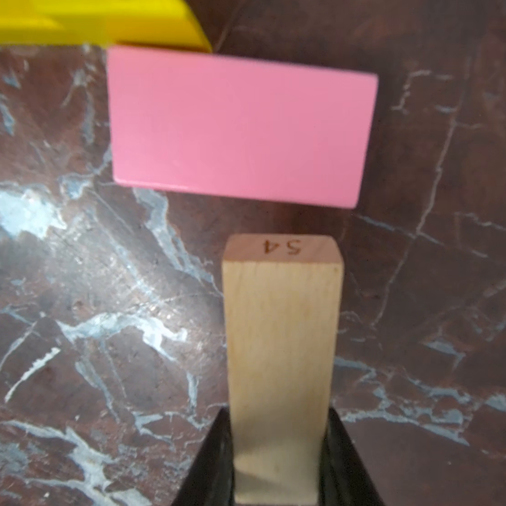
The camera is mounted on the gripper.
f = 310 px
Q1. Determine whether the yellow block at <19, 7> is down or up from the pink block at <225, 127> in the image.
A1. Up

Q2. hey, in this photo is the pink block at <225, 127> on the left or right side of the yellow block at <19, 7>?
A2. Right

